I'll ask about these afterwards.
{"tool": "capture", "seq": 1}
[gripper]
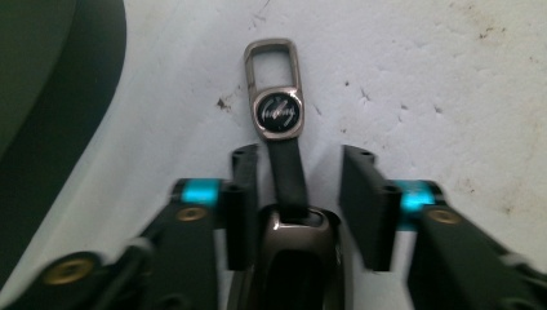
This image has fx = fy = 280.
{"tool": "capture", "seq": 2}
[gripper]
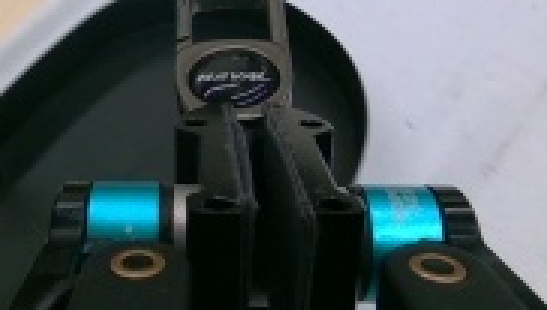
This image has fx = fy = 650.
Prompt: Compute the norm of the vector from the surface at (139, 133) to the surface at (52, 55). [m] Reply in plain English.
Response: Somewhere around 0.057 metres.

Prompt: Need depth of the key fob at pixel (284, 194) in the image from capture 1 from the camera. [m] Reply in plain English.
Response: About 0.094 metres from the camera.

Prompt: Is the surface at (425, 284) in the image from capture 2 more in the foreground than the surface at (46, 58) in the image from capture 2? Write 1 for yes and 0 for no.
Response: 1

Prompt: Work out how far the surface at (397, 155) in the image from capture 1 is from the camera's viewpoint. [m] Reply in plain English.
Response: Maybe 0.112 metres.

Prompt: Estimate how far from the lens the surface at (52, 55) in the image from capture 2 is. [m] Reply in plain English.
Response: It's 0.302 metres away.

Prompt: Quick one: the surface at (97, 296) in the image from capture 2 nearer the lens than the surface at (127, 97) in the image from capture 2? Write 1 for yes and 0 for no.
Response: 1

